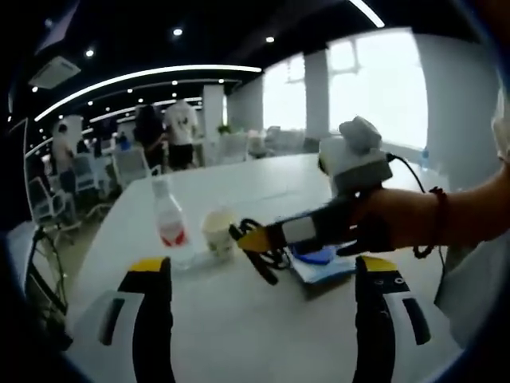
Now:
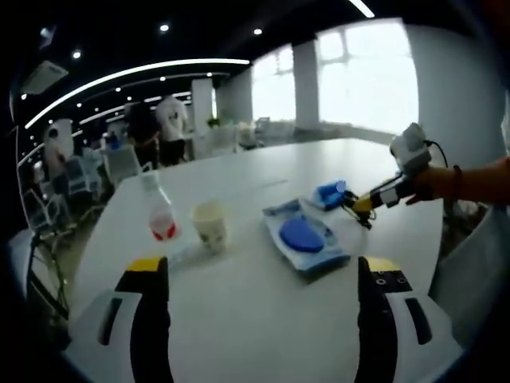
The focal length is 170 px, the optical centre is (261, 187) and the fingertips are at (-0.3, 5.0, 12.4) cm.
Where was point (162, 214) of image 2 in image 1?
[172, 221]
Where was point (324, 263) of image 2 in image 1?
[333, 276]
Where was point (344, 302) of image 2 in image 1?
[351, 315]
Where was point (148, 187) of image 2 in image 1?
[158, 192]
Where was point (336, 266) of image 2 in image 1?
[345, 279]
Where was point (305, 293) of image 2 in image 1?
[312, 305]
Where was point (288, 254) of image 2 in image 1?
[296, 266]
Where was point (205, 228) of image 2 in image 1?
[214, 237]
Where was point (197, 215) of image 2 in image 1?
[207, 224]
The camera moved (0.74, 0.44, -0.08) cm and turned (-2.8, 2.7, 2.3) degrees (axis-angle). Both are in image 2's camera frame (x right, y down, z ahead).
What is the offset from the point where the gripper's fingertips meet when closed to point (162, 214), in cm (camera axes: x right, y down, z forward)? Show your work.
Match in image 1: (172, 221)
Lens distortion: too large to triangulate
Depth ~ 23.4 cm
Right of the camera ~ -15.7 cm
Down from the camera ~ 4.3 cm
Offset = (right, down, depth) - fingertips = (-15.7, 4.3, 23.4) - (-0.3, 5.0, 12.4) = (-15.4, -0.7, 11.0) cm
Is that point where the fingertips would close? no
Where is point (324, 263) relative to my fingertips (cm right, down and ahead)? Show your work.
Match in image 1: (333, 276)
Lens distortion: too large to triangulate
Depth ~ 23.8 cm
Right of the camera ~ 10.1 cm
Down from the camera ~ 12.2 cm
Offset = (right, down, depth) - fingertips = (10.1, 12.2, 23.8) - (-0.3, 5.0, 12.4) = (10.4, 7.2, 11.4) cm
Is that point where the fingertips would close? no
